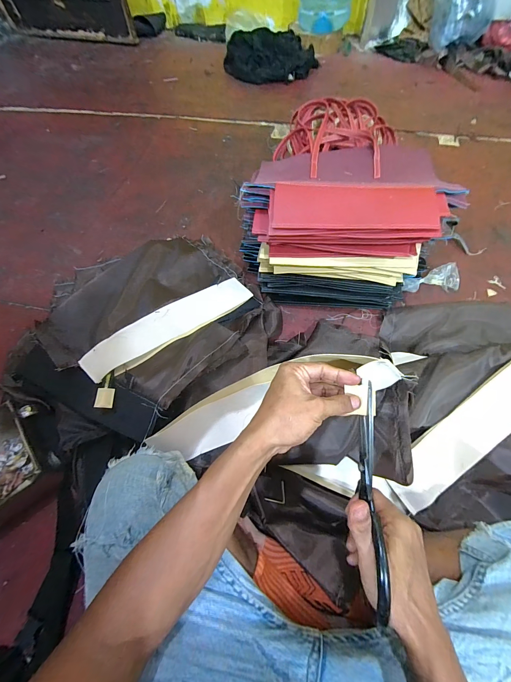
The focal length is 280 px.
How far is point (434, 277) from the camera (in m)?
0.683
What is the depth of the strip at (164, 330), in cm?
58.1
